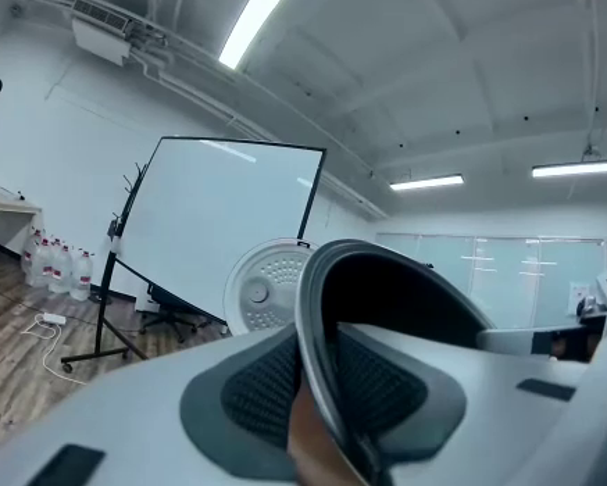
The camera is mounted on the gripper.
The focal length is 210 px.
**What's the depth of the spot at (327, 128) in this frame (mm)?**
3533 mm

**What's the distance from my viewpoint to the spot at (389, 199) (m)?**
4.689 m

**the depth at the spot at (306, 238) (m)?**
3.833 m

